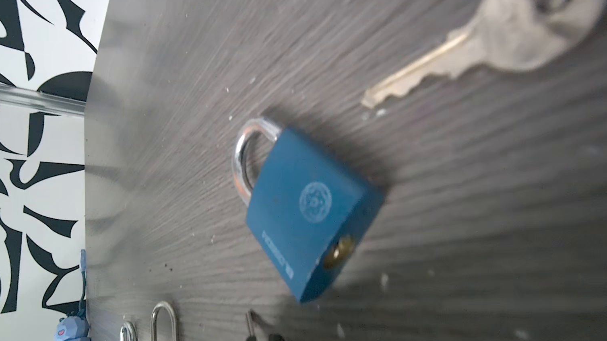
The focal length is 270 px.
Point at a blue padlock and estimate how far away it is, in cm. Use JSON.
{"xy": [308, 209], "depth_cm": 7.3}
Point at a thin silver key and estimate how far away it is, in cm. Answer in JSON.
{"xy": [249, 323], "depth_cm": 11.5}
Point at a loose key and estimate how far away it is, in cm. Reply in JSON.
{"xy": [522, 30], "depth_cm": 5.0}
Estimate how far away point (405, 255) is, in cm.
6.7
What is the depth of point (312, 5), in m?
0.092
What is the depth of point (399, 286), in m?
0.068
